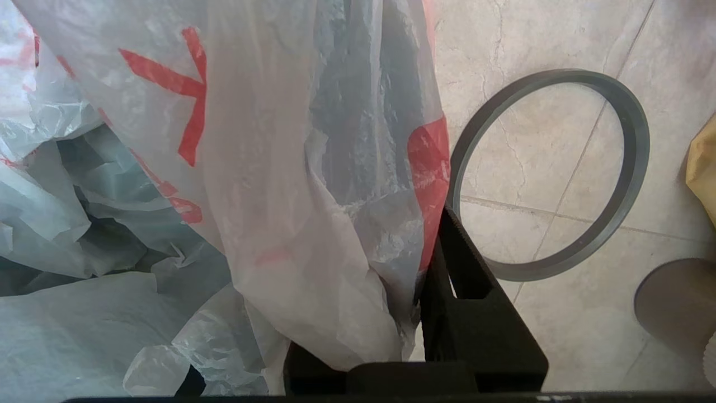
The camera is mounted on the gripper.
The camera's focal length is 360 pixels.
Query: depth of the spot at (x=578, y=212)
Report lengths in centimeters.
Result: 45 cm
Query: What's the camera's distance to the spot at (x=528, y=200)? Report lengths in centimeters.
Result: 43 cm
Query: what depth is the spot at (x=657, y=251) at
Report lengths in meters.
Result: 0.51 m
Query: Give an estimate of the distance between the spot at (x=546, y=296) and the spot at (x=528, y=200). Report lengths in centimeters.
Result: 16 cm
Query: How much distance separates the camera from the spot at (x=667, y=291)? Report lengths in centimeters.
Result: 50 cm
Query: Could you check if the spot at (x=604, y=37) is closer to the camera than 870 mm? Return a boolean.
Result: true
